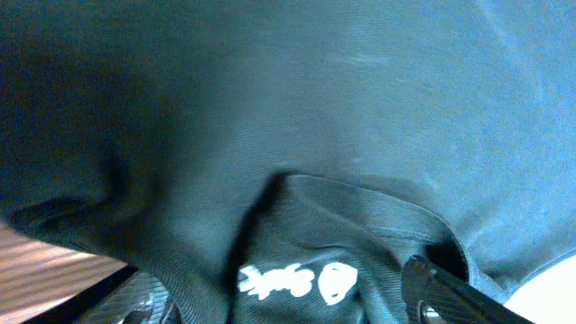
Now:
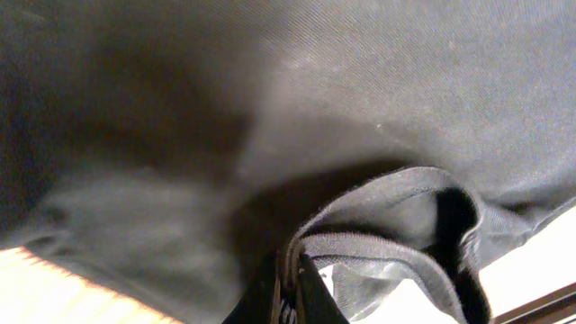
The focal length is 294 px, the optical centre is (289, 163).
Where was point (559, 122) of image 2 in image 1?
[517, 203]
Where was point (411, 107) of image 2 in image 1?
[418, 165]
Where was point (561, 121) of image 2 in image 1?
[518, 201]
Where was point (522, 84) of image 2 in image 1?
[496, 163]
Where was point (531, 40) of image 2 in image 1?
[504, 127]
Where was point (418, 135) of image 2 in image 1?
[418, 194]
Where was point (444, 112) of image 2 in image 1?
[441, 176]
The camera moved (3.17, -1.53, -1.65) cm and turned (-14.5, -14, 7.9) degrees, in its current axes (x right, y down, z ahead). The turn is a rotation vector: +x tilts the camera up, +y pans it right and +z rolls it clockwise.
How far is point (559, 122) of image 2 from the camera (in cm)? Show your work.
Same point in image 1: (517, 203)
Lens distortion: small
Corrected for the turn = (517, 203) rotated by (14.5, 14, -7.9) degrees = (666, 81)
Disparity in x = 666 - 559 = 107 px
Pixels from centre = 666 - 289 = 377 px
Depth = (focal length * move right - pixels from centre * move ahead) / disparity = (294 * 3.17 - 377 * (-1.65)) / 107 = (931.98 - (-622.05)) / 107 = 1554.03 / 107 = 14.5 cm
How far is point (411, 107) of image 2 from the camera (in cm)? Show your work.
Same point in image 1: (418, 165)
Lens distortion: small
Corrected for the turn = (418, 165) rotated by (14.5, 14, -7.9) degrees = (518, 55)
Disparity in x = 518 - 411 = 107 px
Pixels from centre = 518 - 289 = 229 px
Depth = (focal length * move right - pixels from centre * move ahead) / disparity = (294 * 3.17 - 229 * (-1.65)) / 107 = (931.98 - (-377.85)) / 107 = 1309.83 / 107 = 12.2 cm
